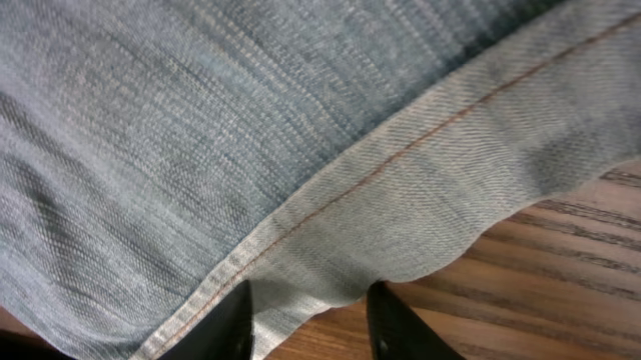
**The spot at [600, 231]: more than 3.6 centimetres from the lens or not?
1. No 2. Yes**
2.

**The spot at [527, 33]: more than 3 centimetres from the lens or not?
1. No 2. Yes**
2.

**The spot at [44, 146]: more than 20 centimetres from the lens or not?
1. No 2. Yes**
1.

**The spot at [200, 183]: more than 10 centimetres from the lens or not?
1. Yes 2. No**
2.

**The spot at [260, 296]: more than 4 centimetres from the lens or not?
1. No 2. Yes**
2.

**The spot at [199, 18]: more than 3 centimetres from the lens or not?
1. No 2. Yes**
2.

